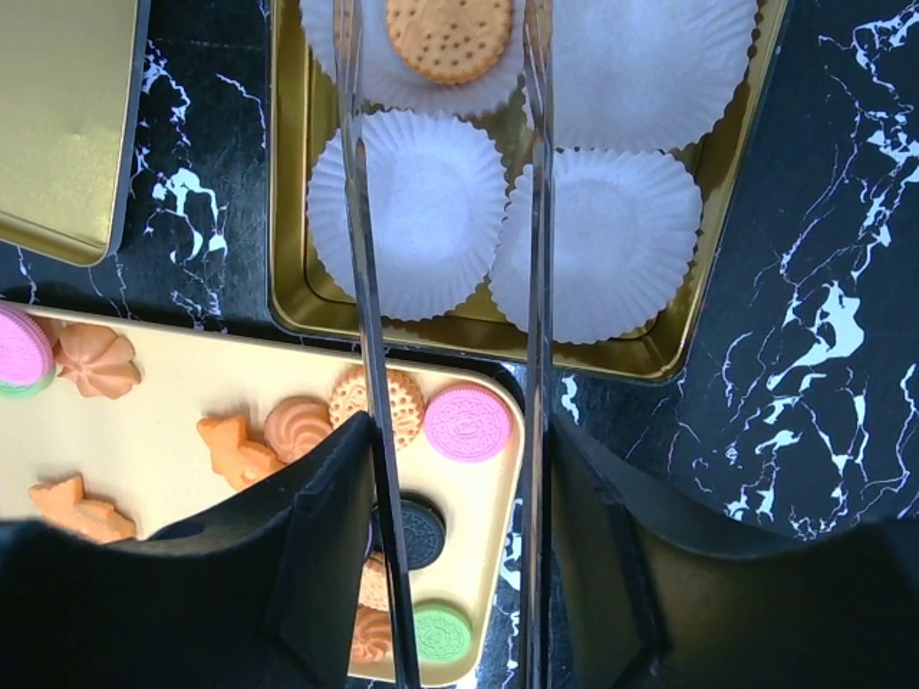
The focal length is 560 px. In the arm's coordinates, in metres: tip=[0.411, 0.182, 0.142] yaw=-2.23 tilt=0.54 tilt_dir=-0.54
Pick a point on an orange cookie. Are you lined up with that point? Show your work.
Orange cookie: pixel (451, 42)
Going straight down, the gripper lands at: (479, 309)
Gap right in the picture ≈ -0.010 m
Gap up in the picture ≈ 0.107 m
Picture right, in the arm's axes = (cos(yaw), sin(yaw)) = (cos(-2.23), sin(-2.23)) = (-0.612, -0.790)
Picture up, in the arm's axes = (-sin(yaw), cos(yaw)) = (0.790, -0.612)
Move = gap right × picture right + gap up × picture up = -0.010 × (-0.612, -0.790) + 0.107 × (0.790, -0.612) = (0.091, -0.058) m
New position = tip + move = (0.411, 0.182) + (0.091, -0.058) = (0.502, 0.124) m
Distance to move = √(0.091² + (-0.058)²) = 0.108 m
Lined up (within 0.02 m)? 0.108 ≥ 0.02, so no
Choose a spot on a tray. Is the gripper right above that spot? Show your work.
Tray: pixel (72, 65)
Going straight down, the gripper lands at: (479, 309)
Gap right in the picture ≈ -0.178 m
Gap up in the picture ≈ 0.106 m
Picture right, in the arm's axes = (cos(yaw), sin(yaw)) = (cos(-2.23), sin(-2.23)) = (-0.612, -0.790)
Picture up, in the arm's axes = (-sin(yaw), cos(yaw)) = (0.790, -0.612)
Move = gap right × picture right + gap up × picture up = -0.178 × (-0.612, -0.790) + 0.106 × (0.790, -0.612) = (0.193, 0.076) m
New position = tip + move = (0.411, 0.182) + (0.193, 0.076) = (0.604, 0.258) m
Distance to move = √(0.193² + 0.076²) = 0.207 m
Lined up (within 0.02 m)? 0.207 ≥ 0.02, so no
